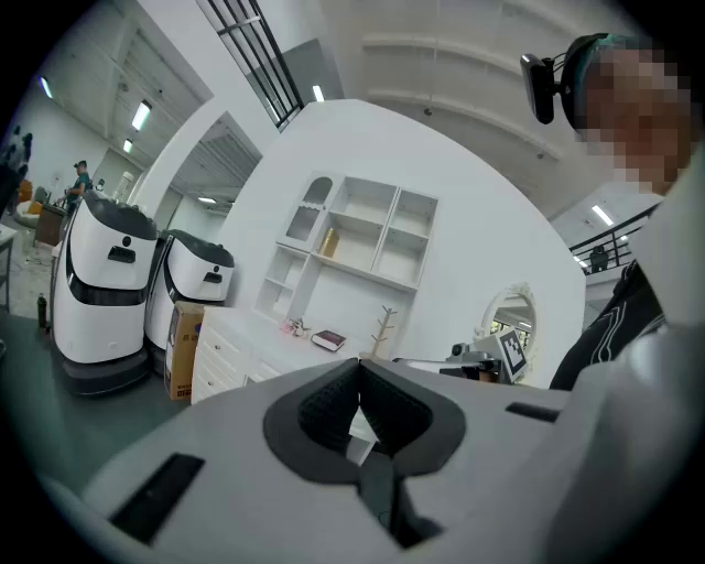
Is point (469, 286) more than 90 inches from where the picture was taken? no
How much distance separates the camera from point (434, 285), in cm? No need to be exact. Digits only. 116
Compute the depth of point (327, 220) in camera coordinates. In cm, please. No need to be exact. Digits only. 111
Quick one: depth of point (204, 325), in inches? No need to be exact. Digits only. 27
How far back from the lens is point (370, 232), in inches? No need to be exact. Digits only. 47
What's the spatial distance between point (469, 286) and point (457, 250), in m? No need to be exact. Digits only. 0.30
